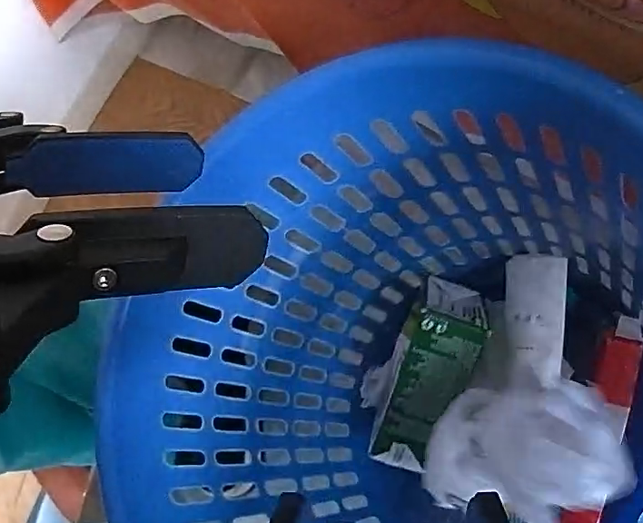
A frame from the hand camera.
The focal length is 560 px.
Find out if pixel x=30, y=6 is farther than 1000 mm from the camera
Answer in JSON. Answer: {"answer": false}
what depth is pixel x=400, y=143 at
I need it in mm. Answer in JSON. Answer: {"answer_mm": 234}
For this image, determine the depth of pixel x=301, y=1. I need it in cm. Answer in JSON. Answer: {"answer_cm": 25.2}
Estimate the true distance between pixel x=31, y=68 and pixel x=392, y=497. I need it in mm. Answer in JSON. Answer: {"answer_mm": 761}
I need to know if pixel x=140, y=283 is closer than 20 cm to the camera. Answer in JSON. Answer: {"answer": true}
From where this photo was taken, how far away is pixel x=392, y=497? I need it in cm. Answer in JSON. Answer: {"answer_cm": 34.3}
